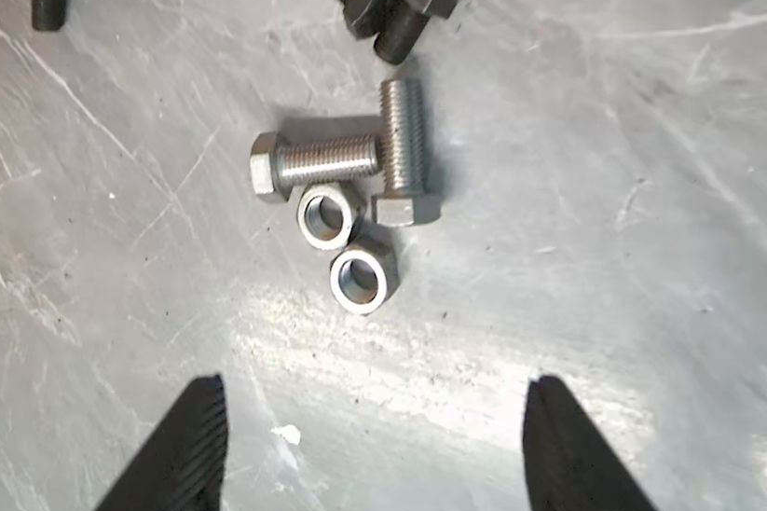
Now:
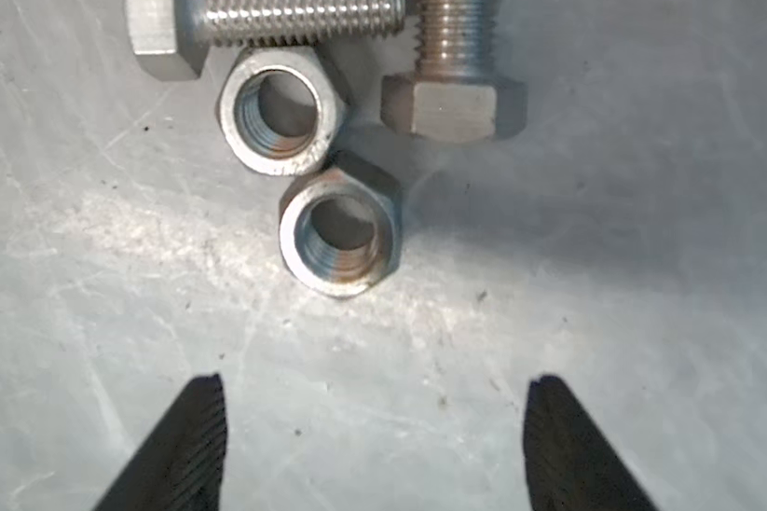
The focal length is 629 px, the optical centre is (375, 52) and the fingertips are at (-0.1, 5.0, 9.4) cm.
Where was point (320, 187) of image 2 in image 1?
[348, 254]
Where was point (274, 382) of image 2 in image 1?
[342, 370]
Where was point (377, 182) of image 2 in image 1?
[379, 250]
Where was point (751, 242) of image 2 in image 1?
[585, 277]
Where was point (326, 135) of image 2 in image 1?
[347, 227]
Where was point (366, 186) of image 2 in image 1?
[371, 253]
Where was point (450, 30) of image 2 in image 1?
[398, 172]
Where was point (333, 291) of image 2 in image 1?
[362, 311]
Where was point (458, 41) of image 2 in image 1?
[402, 177]
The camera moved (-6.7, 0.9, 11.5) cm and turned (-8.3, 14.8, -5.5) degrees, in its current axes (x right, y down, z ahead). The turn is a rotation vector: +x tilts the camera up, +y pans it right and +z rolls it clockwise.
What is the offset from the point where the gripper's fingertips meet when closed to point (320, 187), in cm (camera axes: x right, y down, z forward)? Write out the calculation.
Match in image 1: (348, 254)
Lens distortion: small
With the camera's turn undone = (348, 254) rotated by (8.3, -14.8, 5.5) degrees = (168, 153)
Shift in x = 168 − 320 = -152 px
Pixels from centre = 168 − 375 = -207 px
Depth = (focal length × move right − pixels from centre × move ahead) / shift = (629 × (-6.7) − (-207) × 11.5) / (-152) = (-4214.3 − (-2380.5)) / (-152) = -1833.8 / (-152) = 12.1 cm
Right of the camera ≈ -1.0 cm
Down from the camera ≈ 2.4 cm
Offset = (right, down, depth) − fingertips = (-1.0, 2.4, 12.1) − (-0.1, 5.0, 9.4) = (-0.9, -2.6, 2.7) cm
Would closing now pinch that exact spot? no
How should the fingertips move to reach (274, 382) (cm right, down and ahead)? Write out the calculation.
Match in image 1: (342, 370)
Lens distortion: small
With the camera's turn undone = (342, 370) rotated by (8.3, -14.8, 5.5) degrees = (154, 264)
Shift in x = 154 − 274 = -120 px
Pixels from centre = 154 − 375 = -221 px
Depth = (focal length × move right − pixels from centre × move ahead) / shift = (629 × (-6.7) − (-221) × 11.5) / (-120) = (-4214.3 − (-2541.5)) / (-120) = -1672.8 / (-120) = 13.9 cm
Right of the camera ≈ -2.2 cm
Down from the camera ≈ 6.8 cm
Offset = (right, down, depth) − fingertips = (-2.2, 6.8, 13.9) − (-0.1, 5.0, 9.4) = (-2.1, 1.8, 4.5) cm
Would closing now pinch that exact spot? no
